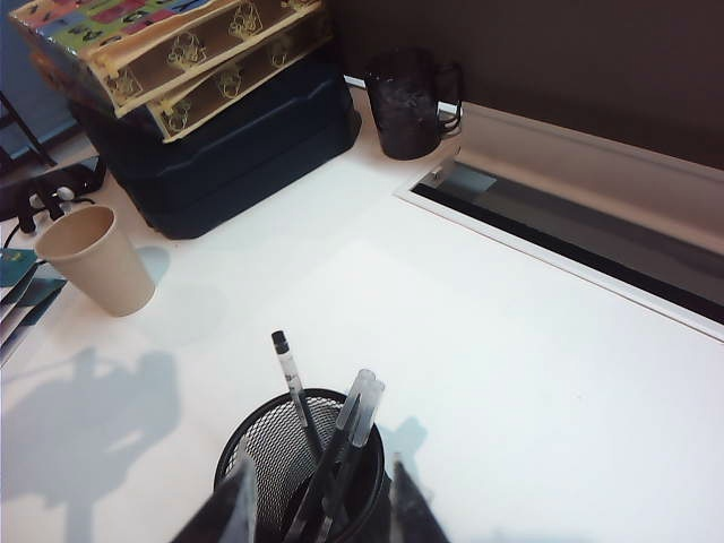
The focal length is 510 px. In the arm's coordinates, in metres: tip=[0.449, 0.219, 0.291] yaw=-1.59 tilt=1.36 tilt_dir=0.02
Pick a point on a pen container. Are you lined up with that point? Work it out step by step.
Pen container: pixel (266, 451)
Going straight down, the gripper lands: below the picture
Offset right in the picture ≈ -0.088 m
Offset up in the picture ≈ 0.100 m
Picture right, in the arm's axes = (cos(yaw), sin(yaw)) = (cos(-1.59), sin(-1.59)) = (-0.019, -1.000)
Picture up, in the arm's axes = (-sin(yaw), cos(yaw)) = (1.000, -0.019)
Move = offset right × picture right + offset up × picture up = -0.088 × (-0.019, -1.000) + 0.100 × (1.000, -0.019) = (0.102, 0.086) m
Goal = tip + move = (0.449, 0.219) + (0.102, 0.086) = (0.551, 0.305) m
Length of the move = √(0.102² + 0.086²) = 0.133 m
Lined up (within 0.02 m)? 0.133 ≥ 0.02, so no
